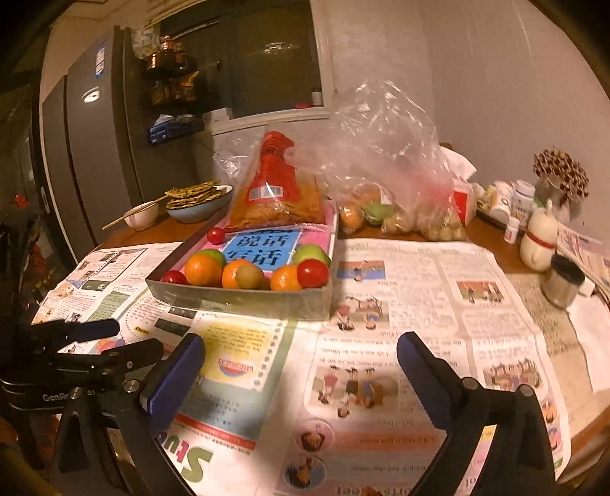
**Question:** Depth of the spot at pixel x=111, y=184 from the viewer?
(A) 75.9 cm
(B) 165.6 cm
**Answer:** (A) 75.9 cm

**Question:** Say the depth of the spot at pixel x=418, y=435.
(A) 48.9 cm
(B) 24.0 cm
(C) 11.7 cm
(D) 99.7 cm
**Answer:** (C) 11.7 cm

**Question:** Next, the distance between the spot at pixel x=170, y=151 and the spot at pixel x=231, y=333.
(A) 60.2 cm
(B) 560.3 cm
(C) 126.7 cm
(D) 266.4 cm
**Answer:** (C) 126.7 cm

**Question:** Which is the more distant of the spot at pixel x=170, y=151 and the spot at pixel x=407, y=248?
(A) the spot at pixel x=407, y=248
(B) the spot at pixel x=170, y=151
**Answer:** (B) the spot at pixel x=170, y=151

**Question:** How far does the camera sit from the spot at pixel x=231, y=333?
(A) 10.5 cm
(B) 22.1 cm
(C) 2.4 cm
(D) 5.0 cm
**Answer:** (B) 22.1 cm

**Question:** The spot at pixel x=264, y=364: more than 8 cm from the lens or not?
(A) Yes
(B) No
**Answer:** (A) Yes

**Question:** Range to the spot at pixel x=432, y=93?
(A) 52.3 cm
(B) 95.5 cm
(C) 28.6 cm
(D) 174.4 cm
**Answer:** (B) 95.5 cm

